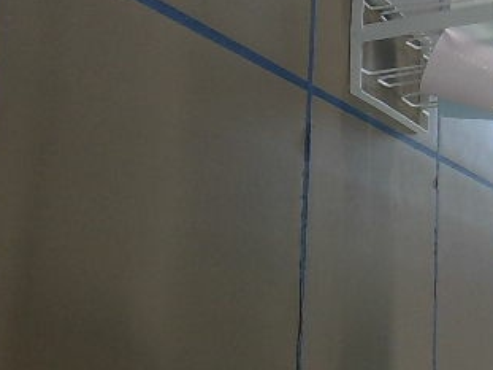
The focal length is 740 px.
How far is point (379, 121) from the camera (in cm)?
89.7
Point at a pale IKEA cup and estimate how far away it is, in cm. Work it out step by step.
Position in the image: (470, 73)
Opposite edges: (457, 102), (483, 43)
Span in pixels = √((483 - 457)² + (102 - 43)²) = 64 px
Actual span ≈ 6.6 cm
Distance from the camera = focal length × actual span / span in pixels = 740 × 6.6 / 64 = 76.3 cm
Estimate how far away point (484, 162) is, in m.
1.277
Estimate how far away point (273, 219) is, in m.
0.681
